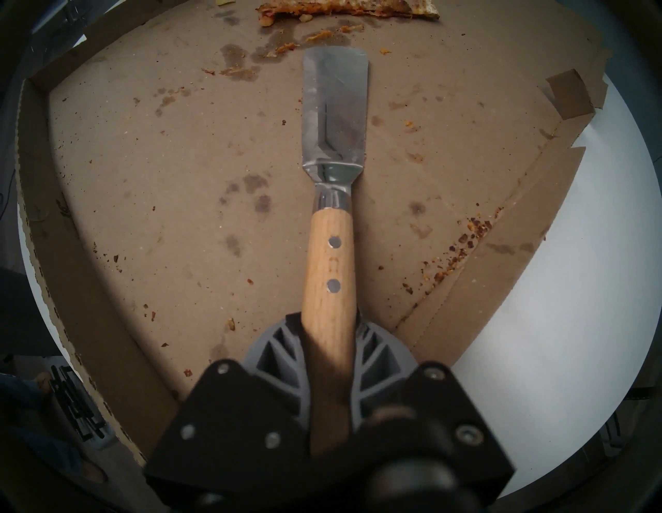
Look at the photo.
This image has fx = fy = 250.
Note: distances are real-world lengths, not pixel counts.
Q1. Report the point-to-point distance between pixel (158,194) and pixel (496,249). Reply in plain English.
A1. ~221 mm

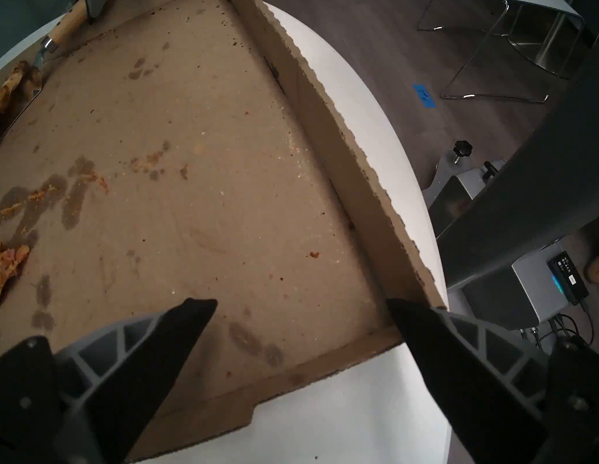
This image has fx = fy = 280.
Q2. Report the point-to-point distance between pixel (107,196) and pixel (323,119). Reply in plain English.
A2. ~163 mm

